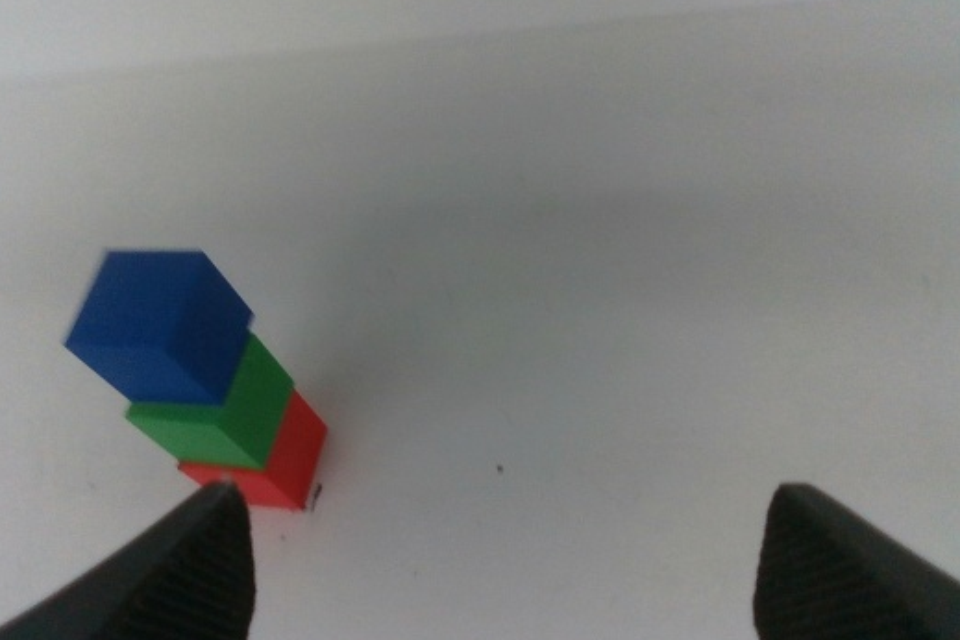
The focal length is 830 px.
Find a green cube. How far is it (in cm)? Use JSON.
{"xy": [211, 435], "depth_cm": 38.3}
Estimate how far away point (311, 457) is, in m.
0.46
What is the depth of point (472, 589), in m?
0.41
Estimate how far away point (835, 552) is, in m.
0.10
